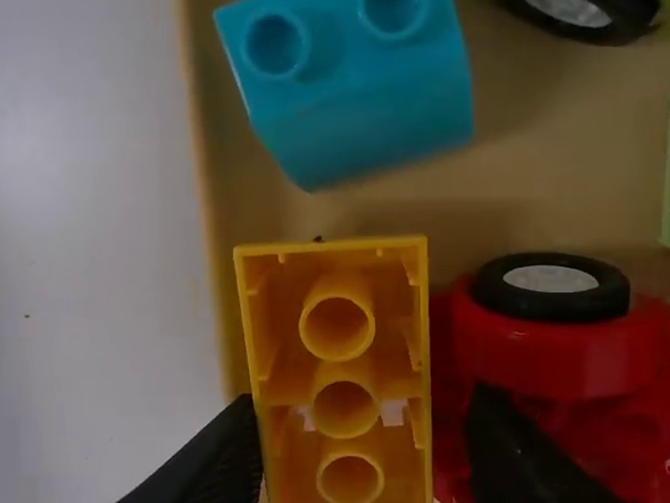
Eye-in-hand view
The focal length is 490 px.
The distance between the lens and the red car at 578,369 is 0.073 m.
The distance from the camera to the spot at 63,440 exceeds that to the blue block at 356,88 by 0.065 m.
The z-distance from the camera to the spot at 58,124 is 0.109 m.
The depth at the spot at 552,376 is 0.075 m.
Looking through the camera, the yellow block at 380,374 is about 0.084 m away.
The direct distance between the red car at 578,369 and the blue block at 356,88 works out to 0.055 m.
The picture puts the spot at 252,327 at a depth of 0.082 m.
